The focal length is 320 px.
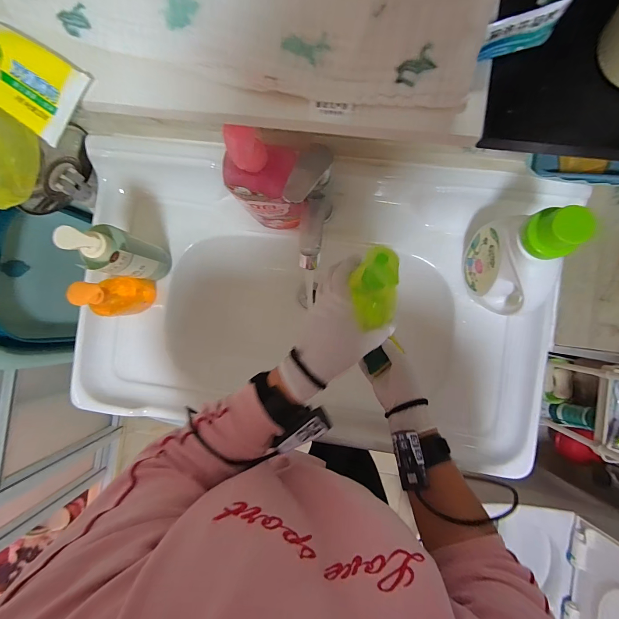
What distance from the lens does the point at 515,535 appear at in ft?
3.38

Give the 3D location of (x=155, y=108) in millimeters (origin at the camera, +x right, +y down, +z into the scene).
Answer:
(-126, -164, 263)

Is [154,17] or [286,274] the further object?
[286,274]

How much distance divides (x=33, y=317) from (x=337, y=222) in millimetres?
870

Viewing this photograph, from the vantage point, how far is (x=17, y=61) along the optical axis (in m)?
0.24

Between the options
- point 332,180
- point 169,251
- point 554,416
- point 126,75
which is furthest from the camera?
point 554,416

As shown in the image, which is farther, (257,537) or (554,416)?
(554,416)

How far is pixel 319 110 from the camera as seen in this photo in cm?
22.7

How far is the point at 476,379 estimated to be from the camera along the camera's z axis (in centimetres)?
58.8

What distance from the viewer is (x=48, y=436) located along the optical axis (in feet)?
3.51

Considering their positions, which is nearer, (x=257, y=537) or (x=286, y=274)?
(x=257, y=537)

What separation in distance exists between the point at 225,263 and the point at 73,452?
1046 millimetres

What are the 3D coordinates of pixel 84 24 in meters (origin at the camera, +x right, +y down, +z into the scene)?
(-0.164, -0.208, 0.235)

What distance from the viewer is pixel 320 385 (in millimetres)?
374

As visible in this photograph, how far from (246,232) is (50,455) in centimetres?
107.2

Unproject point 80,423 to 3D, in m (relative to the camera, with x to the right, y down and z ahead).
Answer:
(-0.840, 0.418, 1.181)

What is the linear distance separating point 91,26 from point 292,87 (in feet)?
0.51

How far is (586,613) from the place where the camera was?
84.4 cm

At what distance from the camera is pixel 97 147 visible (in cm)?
55.1

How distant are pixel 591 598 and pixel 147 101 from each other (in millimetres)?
1385

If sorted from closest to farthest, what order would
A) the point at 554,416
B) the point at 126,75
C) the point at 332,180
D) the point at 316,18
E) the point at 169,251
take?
the point at 316,18, the point at 126,75, the point at 332,180, the point at 169,251, the point at 554,416

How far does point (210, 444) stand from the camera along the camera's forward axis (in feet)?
1.18

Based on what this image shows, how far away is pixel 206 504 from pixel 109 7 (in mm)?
395
